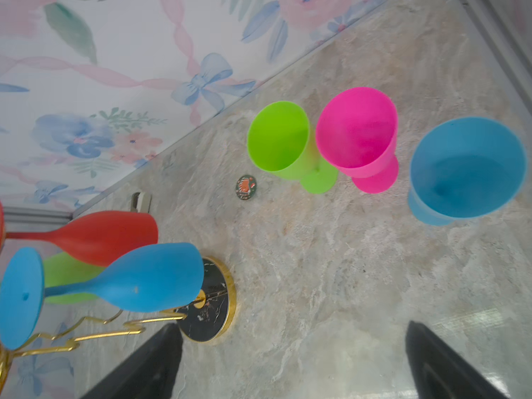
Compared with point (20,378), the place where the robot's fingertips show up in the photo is higher.
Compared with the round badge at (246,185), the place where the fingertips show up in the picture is lower.
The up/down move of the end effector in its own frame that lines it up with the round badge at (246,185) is 105 mm down.
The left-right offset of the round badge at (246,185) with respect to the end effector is 91 mm left.
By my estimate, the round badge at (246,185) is 487 mm from the camera.
